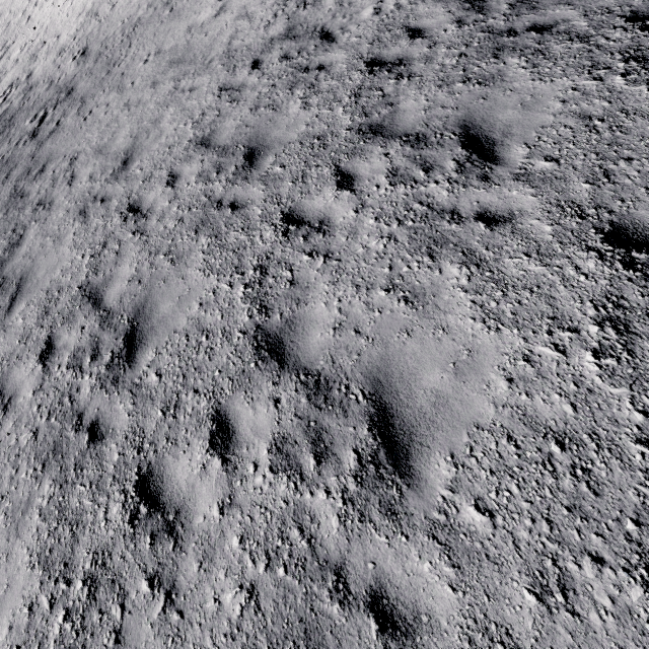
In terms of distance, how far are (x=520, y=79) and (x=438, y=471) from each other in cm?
575

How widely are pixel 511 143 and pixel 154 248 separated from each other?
19.6 feet

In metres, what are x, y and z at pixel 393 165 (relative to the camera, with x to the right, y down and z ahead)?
(1.06, -2.42, 4.94)

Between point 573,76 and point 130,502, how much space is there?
26.4ft

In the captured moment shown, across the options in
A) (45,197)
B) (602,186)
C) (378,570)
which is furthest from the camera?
(45,197)

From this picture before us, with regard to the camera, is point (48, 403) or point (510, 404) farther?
point (48, 403)

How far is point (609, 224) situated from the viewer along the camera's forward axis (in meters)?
3.43

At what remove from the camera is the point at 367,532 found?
2.84 m

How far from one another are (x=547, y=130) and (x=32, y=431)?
8365 millimetres

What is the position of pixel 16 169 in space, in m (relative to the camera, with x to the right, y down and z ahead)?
(-10.20, -5.13, 10.76)

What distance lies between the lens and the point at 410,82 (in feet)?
19.1

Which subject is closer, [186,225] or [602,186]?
[602,186]

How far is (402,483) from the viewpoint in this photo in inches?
115

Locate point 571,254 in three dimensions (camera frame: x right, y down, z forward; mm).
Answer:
(2598, -741, 3414)

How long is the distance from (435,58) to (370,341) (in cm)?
570

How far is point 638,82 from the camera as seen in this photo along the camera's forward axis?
4168mm

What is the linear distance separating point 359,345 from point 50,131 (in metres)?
14.6

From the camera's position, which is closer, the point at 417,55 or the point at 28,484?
the point at 28,484

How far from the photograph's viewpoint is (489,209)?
4008 mm

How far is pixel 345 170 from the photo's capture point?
17.3 feet

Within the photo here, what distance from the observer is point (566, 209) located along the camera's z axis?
3672 mm

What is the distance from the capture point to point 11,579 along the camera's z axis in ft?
12.3

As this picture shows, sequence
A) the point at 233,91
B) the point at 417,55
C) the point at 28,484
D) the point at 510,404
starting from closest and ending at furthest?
the point at 510,404, the point at 28,484, the point at 417,55, the point at 233,91
